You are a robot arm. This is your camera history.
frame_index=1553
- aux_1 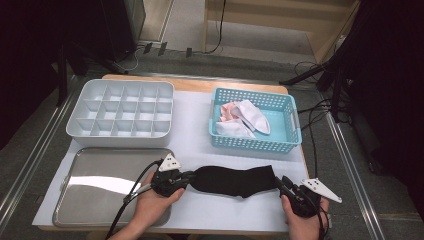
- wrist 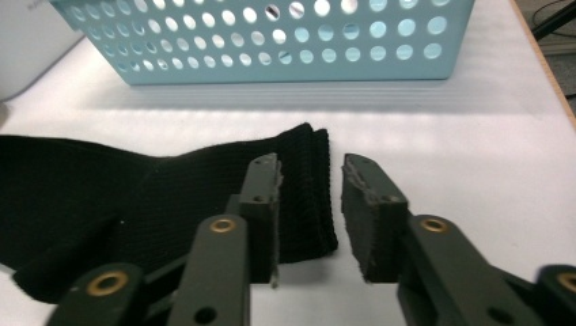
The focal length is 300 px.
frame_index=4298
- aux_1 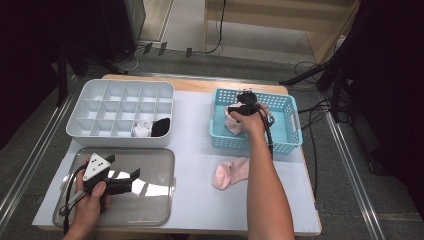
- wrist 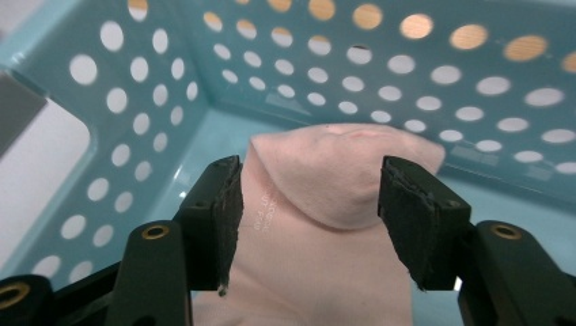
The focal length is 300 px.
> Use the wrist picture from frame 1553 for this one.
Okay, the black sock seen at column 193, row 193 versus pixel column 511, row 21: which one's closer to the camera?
the black sock seen at column 193, row 193
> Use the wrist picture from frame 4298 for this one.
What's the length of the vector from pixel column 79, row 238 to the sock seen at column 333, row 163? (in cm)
about 9.9 cm
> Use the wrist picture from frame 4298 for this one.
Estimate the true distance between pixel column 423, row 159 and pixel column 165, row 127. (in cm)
about 11.3 cm
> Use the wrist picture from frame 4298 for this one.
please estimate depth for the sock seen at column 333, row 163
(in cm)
about 11.9 cm
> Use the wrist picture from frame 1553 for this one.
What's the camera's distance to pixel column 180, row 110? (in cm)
about 22.7 cm
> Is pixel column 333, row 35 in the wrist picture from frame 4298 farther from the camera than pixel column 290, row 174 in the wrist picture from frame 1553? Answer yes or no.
no
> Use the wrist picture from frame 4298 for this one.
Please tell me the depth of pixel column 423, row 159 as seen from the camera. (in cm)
about 12.3 cm
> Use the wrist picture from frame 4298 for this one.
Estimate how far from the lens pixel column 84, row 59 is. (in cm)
about 9.2 cm
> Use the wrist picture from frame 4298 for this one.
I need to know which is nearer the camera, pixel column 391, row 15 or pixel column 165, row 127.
pixel column 391, row 15
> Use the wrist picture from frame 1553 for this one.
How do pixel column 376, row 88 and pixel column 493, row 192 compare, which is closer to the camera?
pixel column 493, row 192
